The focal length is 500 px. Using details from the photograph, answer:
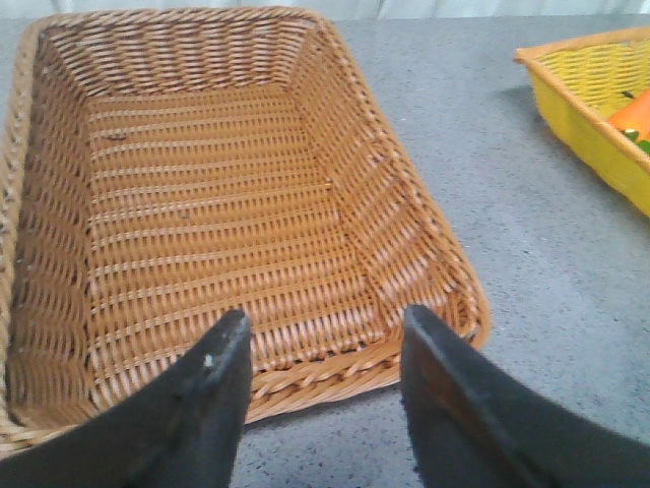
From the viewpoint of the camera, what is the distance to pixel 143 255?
31.4cm

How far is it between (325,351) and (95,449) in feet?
0.78

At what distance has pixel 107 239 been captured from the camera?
1.045ft

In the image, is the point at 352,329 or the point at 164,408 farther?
the point at 352,329

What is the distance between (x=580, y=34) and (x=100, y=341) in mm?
667

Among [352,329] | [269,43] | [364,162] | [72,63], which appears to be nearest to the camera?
[352,329]

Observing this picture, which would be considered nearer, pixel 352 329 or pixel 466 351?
pixel 466 351

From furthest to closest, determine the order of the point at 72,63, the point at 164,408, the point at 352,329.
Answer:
1. the point at 72,63
2. the point at 352,329
3. the point at 164,408

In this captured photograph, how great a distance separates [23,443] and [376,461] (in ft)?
0.55

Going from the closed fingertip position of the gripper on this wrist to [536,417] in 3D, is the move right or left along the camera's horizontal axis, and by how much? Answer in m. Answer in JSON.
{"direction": "right", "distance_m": 0.029}

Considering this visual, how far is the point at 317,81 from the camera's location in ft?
1.38

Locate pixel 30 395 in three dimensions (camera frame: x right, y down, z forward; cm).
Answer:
(-12.8, 7.5, 22.0)

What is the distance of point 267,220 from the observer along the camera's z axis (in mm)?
348

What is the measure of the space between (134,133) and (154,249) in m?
0.11

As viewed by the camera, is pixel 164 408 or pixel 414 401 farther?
pixel 414 401

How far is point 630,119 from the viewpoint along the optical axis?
451 mm

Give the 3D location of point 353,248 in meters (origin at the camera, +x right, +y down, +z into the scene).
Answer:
(0.019, 0.017, 0.340)

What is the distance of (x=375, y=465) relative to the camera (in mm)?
268

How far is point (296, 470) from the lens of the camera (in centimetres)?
26.1

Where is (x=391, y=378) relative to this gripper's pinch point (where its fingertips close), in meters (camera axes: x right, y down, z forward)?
(0.032, 0.040, 0.122)

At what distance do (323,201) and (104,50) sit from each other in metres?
0.21

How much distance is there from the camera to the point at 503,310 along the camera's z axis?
0.35 meters

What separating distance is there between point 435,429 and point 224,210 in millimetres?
280

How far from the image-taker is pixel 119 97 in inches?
16.22

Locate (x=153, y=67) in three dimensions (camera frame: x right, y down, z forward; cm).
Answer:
(-14.2, -12.9, 41.8)

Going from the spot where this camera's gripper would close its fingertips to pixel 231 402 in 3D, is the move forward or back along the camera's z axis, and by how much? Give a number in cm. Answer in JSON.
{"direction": "back", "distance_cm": 2.6}

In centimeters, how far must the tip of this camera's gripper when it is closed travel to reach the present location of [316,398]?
11.7
